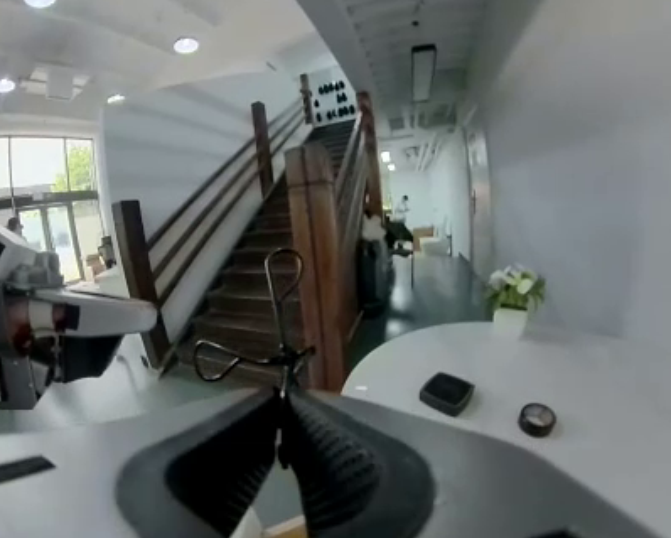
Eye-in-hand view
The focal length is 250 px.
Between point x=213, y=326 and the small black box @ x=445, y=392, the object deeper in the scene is point x=213, y=326.
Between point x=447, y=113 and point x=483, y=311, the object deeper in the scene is point x=447, y=113.
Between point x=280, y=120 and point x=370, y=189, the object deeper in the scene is point x=280, y=120.
